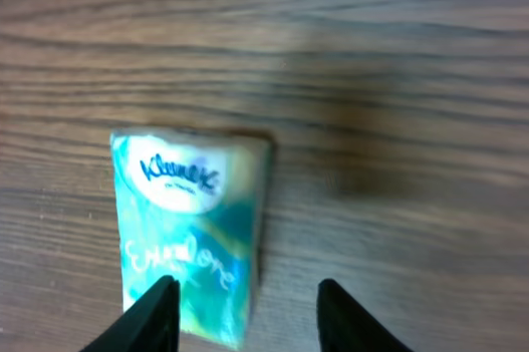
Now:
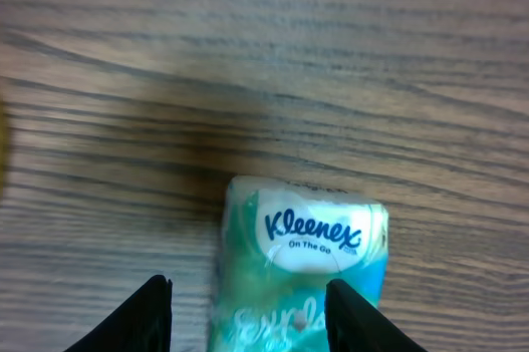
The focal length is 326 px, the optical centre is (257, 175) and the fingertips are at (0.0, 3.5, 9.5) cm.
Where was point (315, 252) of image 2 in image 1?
[185, 193]
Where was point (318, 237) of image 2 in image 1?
[182, 178]
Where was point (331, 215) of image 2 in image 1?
[190, 157]
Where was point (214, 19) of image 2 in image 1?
out of view
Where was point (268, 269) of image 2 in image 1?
[147, 208]
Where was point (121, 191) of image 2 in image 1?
[69, 145]
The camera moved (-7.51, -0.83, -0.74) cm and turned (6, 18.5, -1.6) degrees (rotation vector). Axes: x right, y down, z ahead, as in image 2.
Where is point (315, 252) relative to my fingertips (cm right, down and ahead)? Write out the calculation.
Match in image 1: (185, 193)
Lens distortion: small
Without the rotation = (185, 193) rotated by (-6, -18.5, 1.6) degrees = (59, 229)
Parallax in x = 59 - 315 = -256 px
Pixels from centre = 59 - 257 = -198 px
Depth = (focal length · move right - pixels from centre · move ahead) / parallax = (326 · (-7.51) - (-198) · (-0.74)) / (-256) = (-2448.26 - 146.52) / (-256) = -2594.78 / (-256) = 10.1 cm
Right of the camera = (x - centre x) · depth / focal length = (315 - 257) · 10.1 / 326 = 1.8 cm
Down from the camera = (y - centre y) · depth / focal length = (252 - 175) · 10.1 / 326 = 2.4 cm
Offset = (right, down, depth) - fingertips = (1.8, 2.4, 10.1) - (0.0, 3.5, 9.5) = (1.8, -1.1, 0.6) cm
If I closed now, would that point be between the fingertips? maybe
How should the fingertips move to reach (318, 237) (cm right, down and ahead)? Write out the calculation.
Match in image 1: (182, 178)
Lens distortion: small
Without the rotation = (182, 178) rotated by (-6, -18.5, 1.6) degrees = (56, 211)
Parallax in x = 56 - 318 = -262 px
Pixels from centre = 56 - 257 = -201 px
Depth = (focal length · move right - pixels from centre · move ahead) / parallax = (326 · (-7.51) - (-201) · (-0.74)) / (-262) = (-2448.26 - 148.74) / (-262) = -2597 / (-262) = 9.9 cm
Right of the camera = (x - centre x) · depth / focal length = (318 - 257) · 9.9 / 326 = 1.9 cm
Down from the camera = (y - centre y) · depth / focal length = (237 - 175) · 9.9 / 326 = 1.9 cm
Offset = (right, down, depth) - fingertips = (1.9, 1.9, 9.9) - (0.0, 3.5, 9.5) = (1.9, -1.6, 0.4) cm
If I closed now, would that point be between the fingertips? maybe
